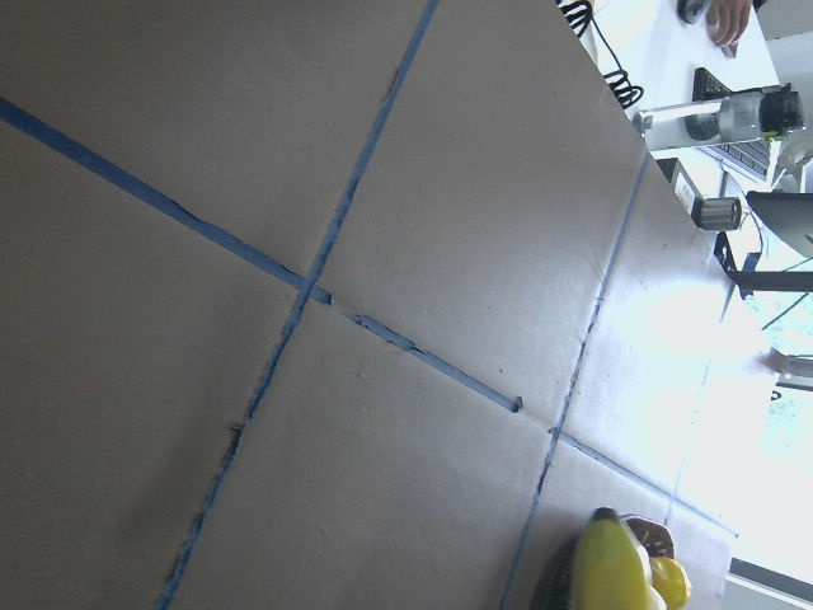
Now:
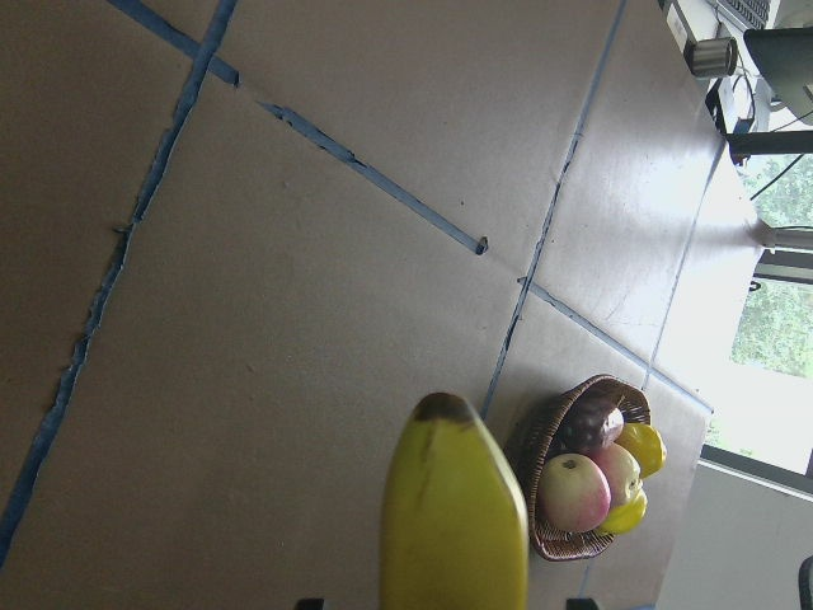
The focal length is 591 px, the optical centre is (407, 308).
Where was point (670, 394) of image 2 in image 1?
[692, 523]
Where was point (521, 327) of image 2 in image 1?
[552, 472]
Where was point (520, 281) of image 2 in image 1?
[550, 431]
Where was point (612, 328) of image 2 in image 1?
[636, 465]
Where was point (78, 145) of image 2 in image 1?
[213, 367]
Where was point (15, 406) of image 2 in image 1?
[148, 577]
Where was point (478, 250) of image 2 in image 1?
[514, 409]
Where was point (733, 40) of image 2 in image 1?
[737, 199]
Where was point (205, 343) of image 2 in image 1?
[290, 513]
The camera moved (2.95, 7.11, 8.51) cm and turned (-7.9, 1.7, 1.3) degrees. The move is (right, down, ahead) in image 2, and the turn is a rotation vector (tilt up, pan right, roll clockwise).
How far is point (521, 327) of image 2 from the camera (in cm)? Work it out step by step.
Same point in image 1: (552, 472)
Lens distortion: small
Corrected for the turn = (552, 472) rotated by (7.9, -1.7, -1.3) degrees = (532, 383)
Shift in y = 383 − 327 = 56 px
Pixels from centre = 383 − 308 = 75 px
Depth = (focal length × move down − pixels from centre × move ahead) / shift = (591 × 7.11 − 75 × 8.51) / 56 = (4202.01 − 638.25) / 56 = 3563.76 / 56 = 63.6 cm
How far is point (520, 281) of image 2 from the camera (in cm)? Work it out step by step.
Same point in image 1: (550, 431)
Lens distortion: small
Corrected for the turn = (550, 431) rotated by (7.9, -1.7, -1.3) degrees = (531, 344)
Shift in y = 344 − 281 = 63 px
Pixels from centre = 344 − 308 = 36 px
Depth = (focal length × move down − pixels from centre × move ahead) / shift = (591 × 7.11 − 36 × 8.51) / 63 = (4202.01 − 306.36) / 63 = 3895.65 / 63 = 61.8 cm
